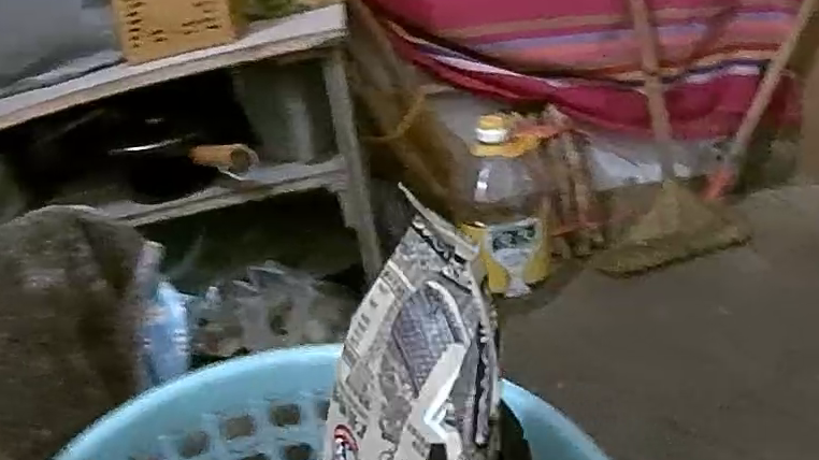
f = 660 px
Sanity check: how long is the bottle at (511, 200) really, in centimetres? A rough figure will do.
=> About 30 centimetres, I think.
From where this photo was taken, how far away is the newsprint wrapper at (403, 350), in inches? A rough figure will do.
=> Roughly 6 inches.
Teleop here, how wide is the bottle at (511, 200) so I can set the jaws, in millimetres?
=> roughly 131 millimetres
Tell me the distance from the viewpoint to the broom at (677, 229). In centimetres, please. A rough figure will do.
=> Depth: 123 centimetres.
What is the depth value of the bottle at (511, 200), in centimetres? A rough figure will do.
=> I'd say 108 centimetres.
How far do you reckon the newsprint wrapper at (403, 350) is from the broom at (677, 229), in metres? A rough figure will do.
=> Straight line: 1.17 metres.
